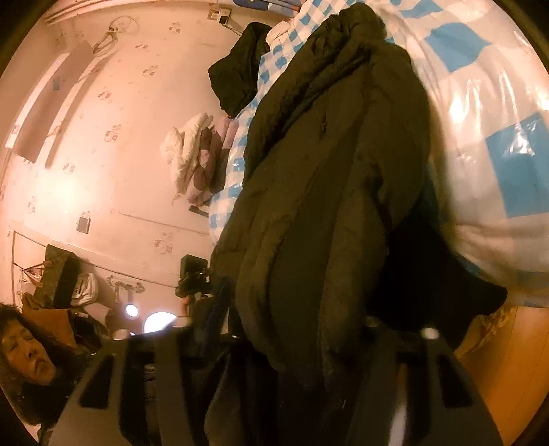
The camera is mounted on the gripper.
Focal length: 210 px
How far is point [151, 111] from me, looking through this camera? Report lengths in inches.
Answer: I'd say 36.6 in.
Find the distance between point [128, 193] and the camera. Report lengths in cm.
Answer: That's 88.5 cm.
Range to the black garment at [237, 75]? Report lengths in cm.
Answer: 89.1 cm from the camera.
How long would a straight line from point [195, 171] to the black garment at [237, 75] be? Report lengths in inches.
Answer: roughly 23.6 in
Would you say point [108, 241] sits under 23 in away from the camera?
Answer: No
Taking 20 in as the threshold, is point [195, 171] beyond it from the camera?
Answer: Yes
